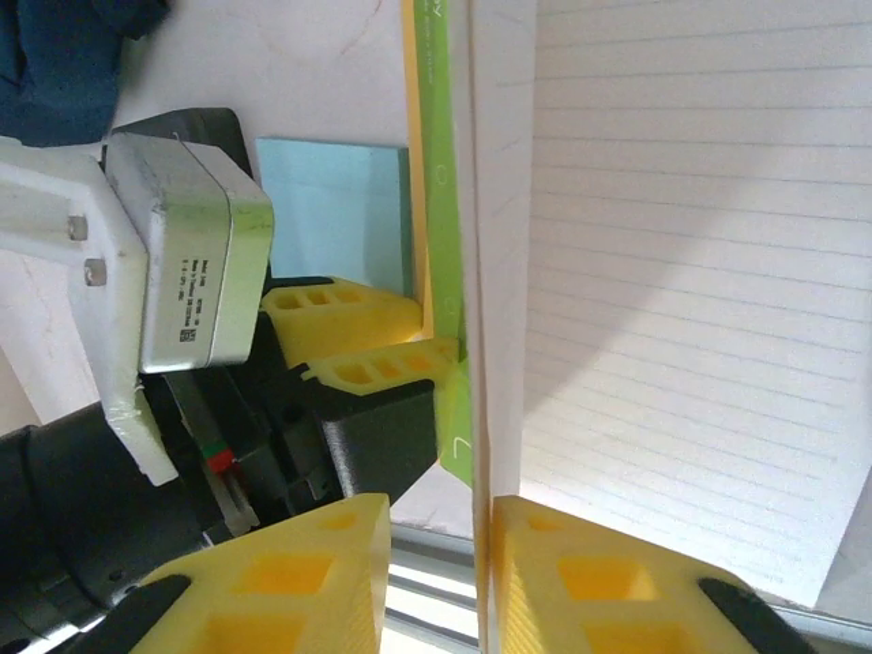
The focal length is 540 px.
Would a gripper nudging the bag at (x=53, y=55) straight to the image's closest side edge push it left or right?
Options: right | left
left
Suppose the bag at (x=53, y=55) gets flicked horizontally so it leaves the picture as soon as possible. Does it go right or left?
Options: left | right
left
